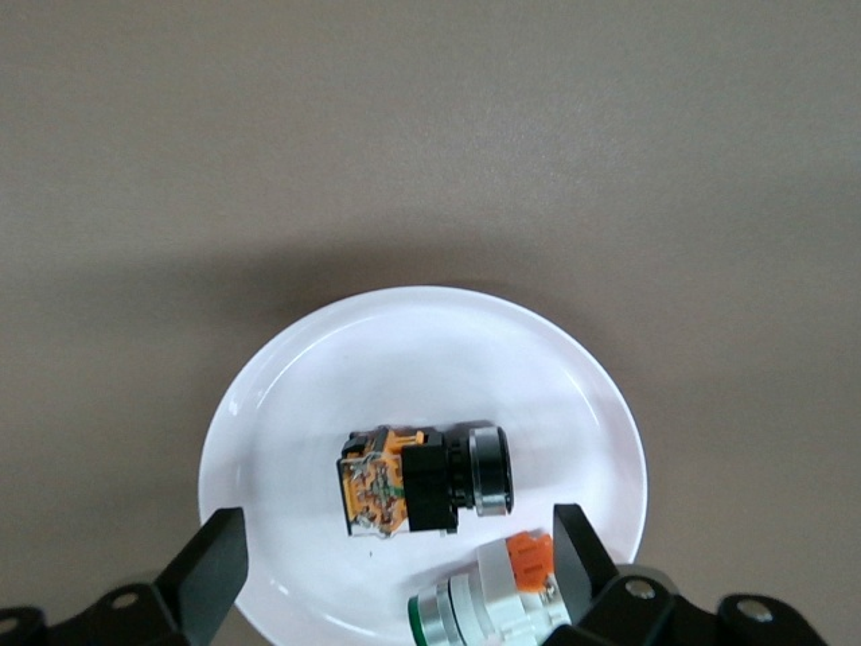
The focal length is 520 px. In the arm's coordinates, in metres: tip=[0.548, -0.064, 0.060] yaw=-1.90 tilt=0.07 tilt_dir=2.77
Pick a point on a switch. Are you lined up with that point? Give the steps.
Switch: pixel (424, 479)
Where the gripper would land: (405, 456)
Error right in the image ≈ 0.008 m
Error up in the image ≈ -0.007 m
Image right, in the arm's axes = (cos(yaw), sin(yaw)) = (cos(-1.90), sin(-1.90)) = (-0.323, -0.946)
Image up, in the arm's axes = (-sin(yaw), cos(yaw)) = (0.946, -0.323)
Move = error right · image right + error up · image up = 0.008 · (-0.323, -0.946) + (-0.007) · (0.946, -0.323) = (-0.009, -0.005) m
Target = tip + move = (0.548, -0.064) + (-0.009, -0.005) = (0.539, -0.069) m
Length of the move = √((-0.009)² + (-0.005)²) = 0.010 m
Lined up (within 0.02 m)? 0.010 < 0.02, so yes
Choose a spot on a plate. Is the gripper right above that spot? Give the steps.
Plate: pixel (404, 357)
Where the gripper would land: (405, 456)
Error right in the image ≈ 0.000 m
Error up in the image ≈ 0.035 m
Image right, in the arm's axes = (cos(yaw), sin(yaw)) = (cos(-1.90), sin(-1.90)) = (-0.323, -0.946)
Image up, in the arm's axes = (-sin(yaw), cos(yaw)) = (0.946, -0.323)
Move = error right · image right + error up · image up = 0.000 · (-0.323, -0.946) + 0.035 · (0.946, -0.323) = (0.033, -0.011) m
Target = tip + move = (0.548, -0.064) + (0.033, -0.011) = (0.581, -0.075) m
Length of the move = √(0.033² + (-0.011)²) = 0.035 m
Lined up (within 0.02 m)? 0.035 ≥ 0.02, so no
